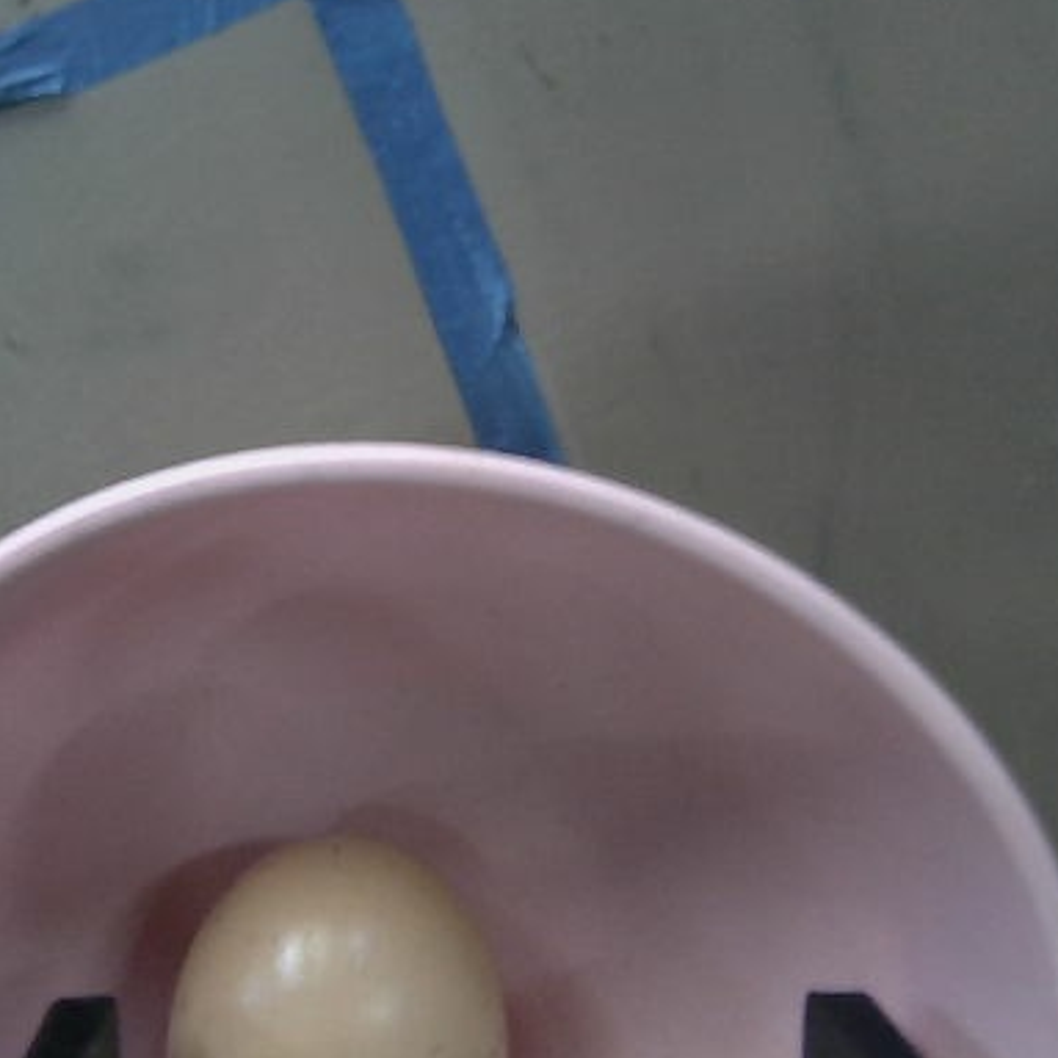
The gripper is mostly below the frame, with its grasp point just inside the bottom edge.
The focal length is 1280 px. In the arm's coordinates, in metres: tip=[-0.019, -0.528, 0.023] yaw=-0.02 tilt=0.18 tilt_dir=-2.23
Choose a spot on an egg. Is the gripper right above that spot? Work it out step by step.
Egg: pixel (338, 1026)
Where the gripper would land: (454, 1040)
Offset right in the image ≈ -0.013 m
Offset up in the image ≈ 0.009 m
Image right, in the arm's axes = (cos(yaw), sin(yaw)) = (cos(-0.02), sin(-0.02)) = (1.000, -0.020)
Image up, in the arm's axes = (-sin(yaw), cos(yaw)) = (0.020, 1.000)
Move = offset right · image right + offset up · image up = -0.013 · (1.000, -0.020) + 0.009 · (0.020, 1.000) = (-0.013, 0.009) m
New position = tip + move = (-0.019, -0.528) + (-0.013, 0.009) = (-0.032, -0.519) m
Length of the move = √((-0.013)² + 0.009²) = 0.016 m
Lined up (within 0.02 m)? 0.016 < 0.02, so yes
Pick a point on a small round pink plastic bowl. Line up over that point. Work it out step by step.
Small round pink plastic bowl: pixel (700, 805)
Where the gripper would land: (454, 1040)
Offset right in the image ≈ 0.030 m
Offset up in the image ≈ 0.029 m
Image right, in the arm's axes = (cos(yaw), sin(yaw)) = (cos(-0.02), sin(-0.02)) = (1.000, -0.020)
Image up, in the arm's axes = (-sin(yaw), cos(yaw)) = (0.020, 1.000)
Move = offset right · image right + offset up · image up = 0.030 · (1.000, -0.020) + 0.029 · (0.020, 1.000) = (0.031, 0.028) m
New position = tip + move = (-0.019, -0.528) + (0.031, 0.028) = (0.012, -0.500) m
Length of the move = √(0.031² + 0.028²) = 0.042 m
Lined up to begin with (within 0.02 m)? 0.042 ≥ 0.02, so no
